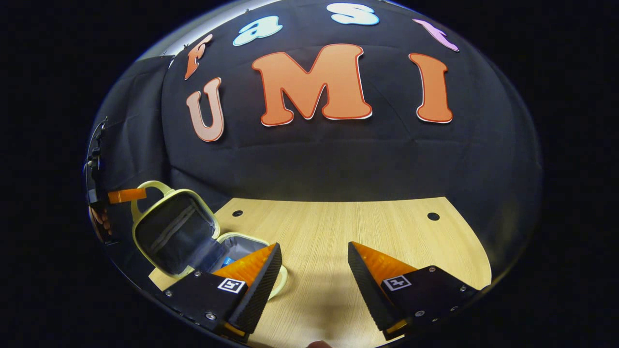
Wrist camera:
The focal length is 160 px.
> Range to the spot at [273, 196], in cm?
69.4 centimetres
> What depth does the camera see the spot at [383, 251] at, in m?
0.369 metres
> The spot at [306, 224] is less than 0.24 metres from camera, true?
no
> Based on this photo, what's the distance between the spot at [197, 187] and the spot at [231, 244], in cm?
59.0 centimetres
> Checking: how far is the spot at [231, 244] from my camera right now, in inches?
16.4 inches
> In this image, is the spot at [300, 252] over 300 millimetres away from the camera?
yes
